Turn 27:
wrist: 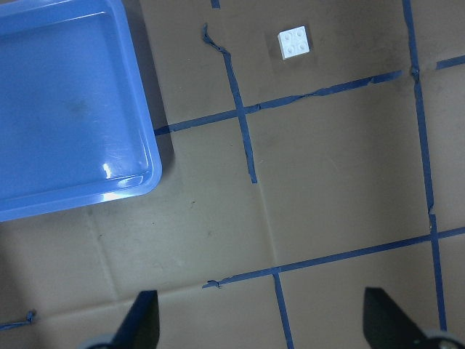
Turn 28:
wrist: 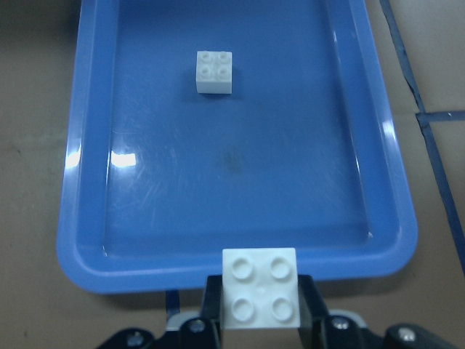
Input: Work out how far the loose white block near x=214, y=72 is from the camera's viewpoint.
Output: The camera sees the loose white block near x=214, y=72 at a depth of 301 mm.
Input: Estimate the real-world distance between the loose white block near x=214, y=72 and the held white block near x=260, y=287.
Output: Taking depth into account, the loose white block near x=214, y=72 and the held white block near x=260, y=287 are 214 mm apart.
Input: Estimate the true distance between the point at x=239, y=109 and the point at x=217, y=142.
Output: A string stretched from the point at x=239, y=109 to the point at x=217, y=142 would measure 39 mm.
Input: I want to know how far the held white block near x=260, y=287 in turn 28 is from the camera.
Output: The held white block near x=260, y=287 in turn 28 appears at a camera distance of 140 mm.
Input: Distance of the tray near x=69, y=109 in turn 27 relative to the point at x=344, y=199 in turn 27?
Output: distance from the point at x=344, y=199 in turn 27 to the tray near x=69, y=109 in turn 27 is roughly 404 mm
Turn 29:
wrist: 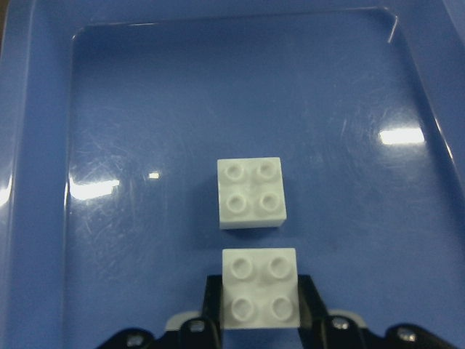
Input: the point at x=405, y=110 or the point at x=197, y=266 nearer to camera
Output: In the depth comparison of the point at x=405, y=110 and the point at x=197, y=266, the closer one is the point at x=197, y=266.
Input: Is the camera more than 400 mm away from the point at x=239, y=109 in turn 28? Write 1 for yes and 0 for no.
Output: 0
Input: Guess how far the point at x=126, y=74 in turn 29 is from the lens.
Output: The range from the camera to the point at x=126, y=74 in turn 29 is 207 mm.
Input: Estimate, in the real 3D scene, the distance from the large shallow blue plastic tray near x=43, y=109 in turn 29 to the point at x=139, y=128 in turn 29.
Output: The large shallow blue plastic tray near x=43, y=109 in turn 29 and the point at x=139, y=128 in turn 29 are 50 mm apart.
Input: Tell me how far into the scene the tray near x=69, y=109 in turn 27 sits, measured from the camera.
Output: The tray near x=69, y=109 in turn 27 appears at a camera distance of 457 mm.
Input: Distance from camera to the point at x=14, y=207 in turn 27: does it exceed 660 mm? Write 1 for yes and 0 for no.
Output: 0
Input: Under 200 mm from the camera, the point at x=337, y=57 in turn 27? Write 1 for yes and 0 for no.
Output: 0
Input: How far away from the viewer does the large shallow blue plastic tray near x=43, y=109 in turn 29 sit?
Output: The large shallow blue plastic tray near x=43, y=109 in turn 29 has a depth from the camera of 179 mm.
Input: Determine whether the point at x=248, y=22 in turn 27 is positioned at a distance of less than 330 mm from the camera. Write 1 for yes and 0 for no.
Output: 0
